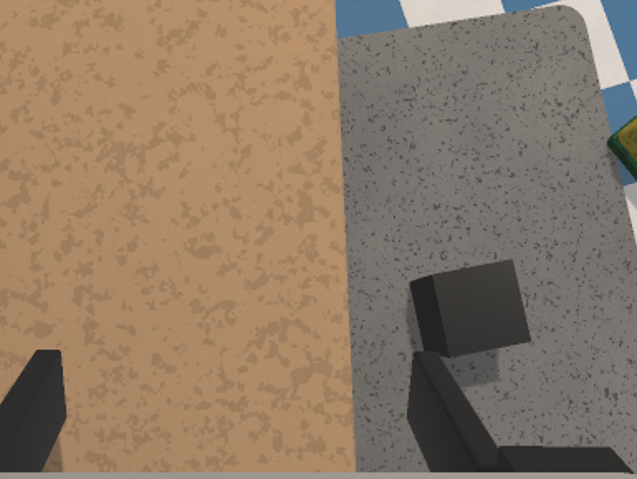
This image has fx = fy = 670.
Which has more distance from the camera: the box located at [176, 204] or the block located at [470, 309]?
The block.
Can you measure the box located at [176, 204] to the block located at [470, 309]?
3.9 inches.
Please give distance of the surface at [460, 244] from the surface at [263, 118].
4.0 inches.
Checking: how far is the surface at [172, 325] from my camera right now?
6.1 inches.
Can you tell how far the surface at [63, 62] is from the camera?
6.4 inches.
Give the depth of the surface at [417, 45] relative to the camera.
9.8 inches.
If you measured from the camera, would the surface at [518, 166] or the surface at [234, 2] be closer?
The surface at [234, 2].
